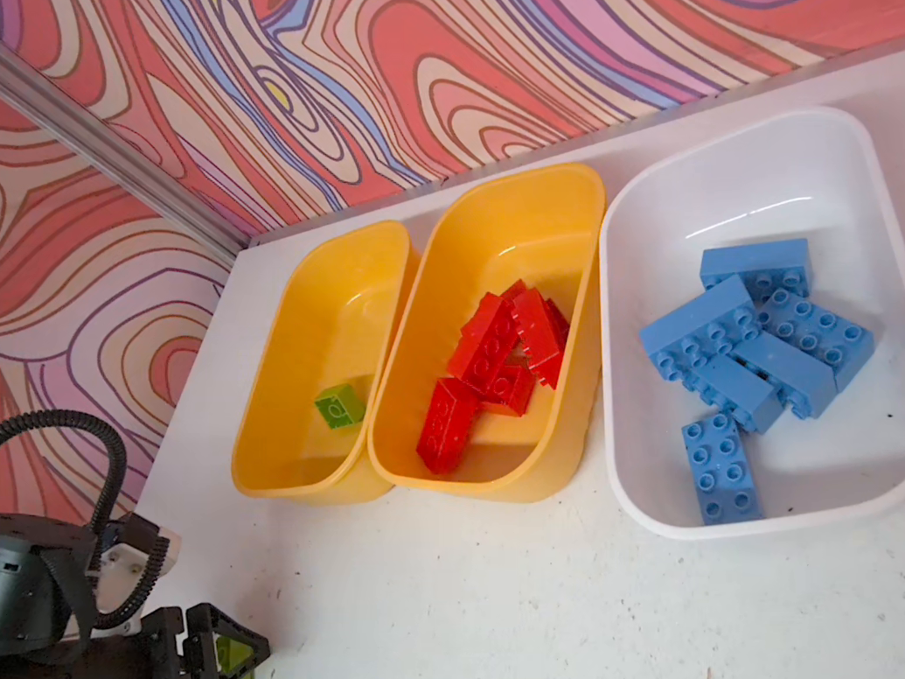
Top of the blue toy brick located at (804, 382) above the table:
37 mm
